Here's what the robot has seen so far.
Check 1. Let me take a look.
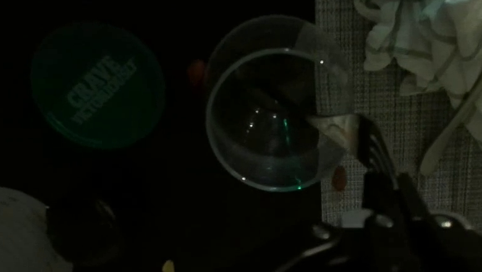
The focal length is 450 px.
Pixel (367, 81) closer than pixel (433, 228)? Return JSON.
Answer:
{"value": false}
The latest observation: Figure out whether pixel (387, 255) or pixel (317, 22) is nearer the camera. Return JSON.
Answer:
{"value": "pixel (387, 255)"}
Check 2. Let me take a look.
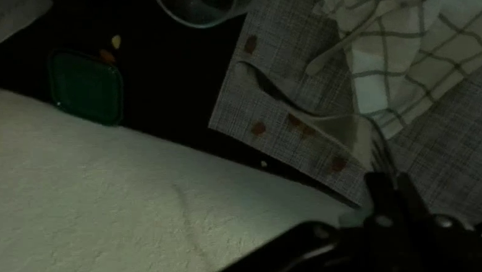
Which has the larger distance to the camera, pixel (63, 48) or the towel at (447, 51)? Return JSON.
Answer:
{"value": "pixel (63, 48)"}
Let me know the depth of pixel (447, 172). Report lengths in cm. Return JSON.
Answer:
{"value_cm": 47.7}
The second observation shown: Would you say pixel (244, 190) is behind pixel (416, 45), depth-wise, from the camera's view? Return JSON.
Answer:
{"value": true}
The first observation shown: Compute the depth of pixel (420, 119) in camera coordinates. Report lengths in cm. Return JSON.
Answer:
{"value_cm": 32.1}
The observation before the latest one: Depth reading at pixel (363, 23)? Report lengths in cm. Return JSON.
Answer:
{"value_cm": 30.1}
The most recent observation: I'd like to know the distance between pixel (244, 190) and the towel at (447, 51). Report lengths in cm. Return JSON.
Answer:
{"value_cm": 26.8}
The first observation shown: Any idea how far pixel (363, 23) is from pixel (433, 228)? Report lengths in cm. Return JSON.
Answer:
{"value_cm": 21.2}
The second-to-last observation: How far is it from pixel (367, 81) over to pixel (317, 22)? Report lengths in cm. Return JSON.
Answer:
{"value_cm": 5.5}
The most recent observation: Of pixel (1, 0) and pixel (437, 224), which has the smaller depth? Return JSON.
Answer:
{"value": "pixel (437, 224)"}
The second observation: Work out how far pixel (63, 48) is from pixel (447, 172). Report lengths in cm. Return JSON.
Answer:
{"value_cm": 45.6}
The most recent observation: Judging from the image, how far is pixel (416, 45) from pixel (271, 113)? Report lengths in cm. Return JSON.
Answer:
{"value_cm": 18.8}
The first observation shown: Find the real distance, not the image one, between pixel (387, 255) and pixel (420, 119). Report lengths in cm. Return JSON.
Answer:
{"value_cm": 24.6}
